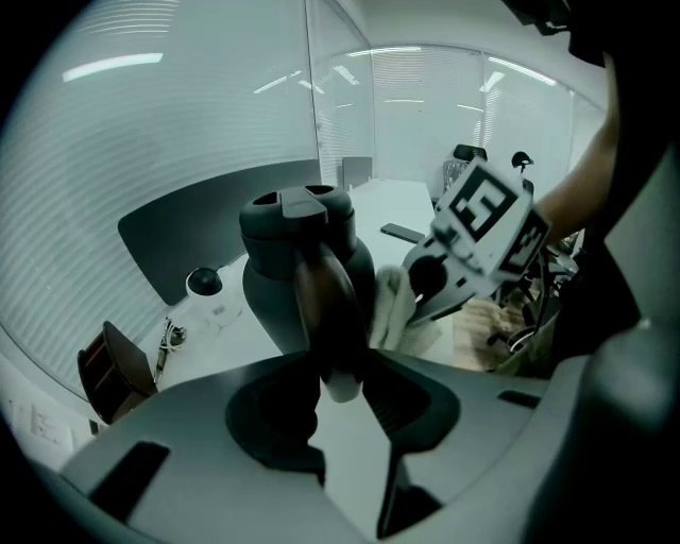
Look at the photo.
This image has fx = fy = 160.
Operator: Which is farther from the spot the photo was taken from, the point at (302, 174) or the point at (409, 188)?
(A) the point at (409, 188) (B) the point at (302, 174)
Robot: (A)
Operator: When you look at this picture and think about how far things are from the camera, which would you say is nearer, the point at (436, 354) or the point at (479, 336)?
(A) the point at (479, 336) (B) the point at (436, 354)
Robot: (B)
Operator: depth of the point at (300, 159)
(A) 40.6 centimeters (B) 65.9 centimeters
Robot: (B)
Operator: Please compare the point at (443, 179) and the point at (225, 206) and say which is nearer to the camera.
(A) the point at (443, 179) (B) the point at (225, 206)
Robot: (B)
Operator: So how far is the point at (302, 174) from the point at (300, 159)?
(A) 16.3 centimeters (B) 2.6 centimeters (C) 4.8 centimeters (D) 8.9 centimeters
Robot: (D)
